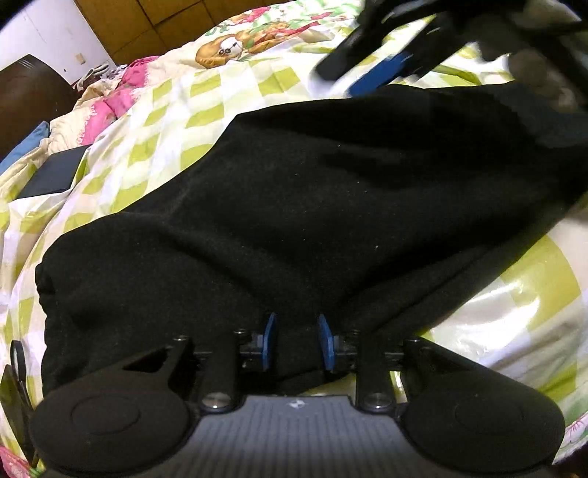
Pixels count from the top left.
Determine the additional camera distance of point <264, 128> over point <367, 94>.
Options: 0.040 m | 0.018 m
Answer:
0.040 m
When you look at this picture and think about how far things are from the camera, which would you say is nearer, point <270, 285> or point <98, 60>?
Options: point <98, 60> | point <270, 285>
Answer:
point <270, 285>
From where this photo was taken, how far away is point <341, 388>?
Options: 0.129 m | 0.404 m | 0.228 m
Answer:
0.129 m
